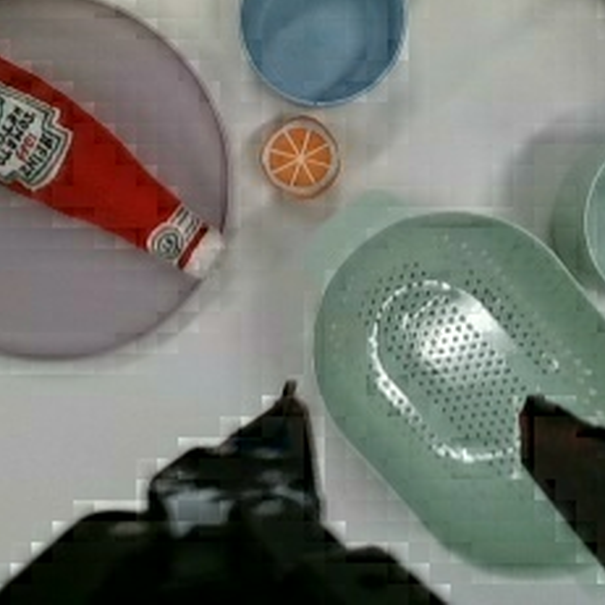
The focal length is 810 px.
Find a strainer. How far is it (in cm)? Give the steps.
Position in the image: (462, 326)
Edges: (374, 467), (577, 289)
Span in the image = sqrt((577 - 374)**2 + (467 - 289)**2) = 270 px
Actual span ~ 17.2 cm
Distance from the camera = focal length * actual span / span in the image = 810 * 17.2 / 270 = 51.6 cm
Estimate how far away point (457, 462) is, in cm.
54.2
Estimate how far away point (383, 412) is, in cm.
54.1
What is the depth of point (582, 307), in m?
0.51
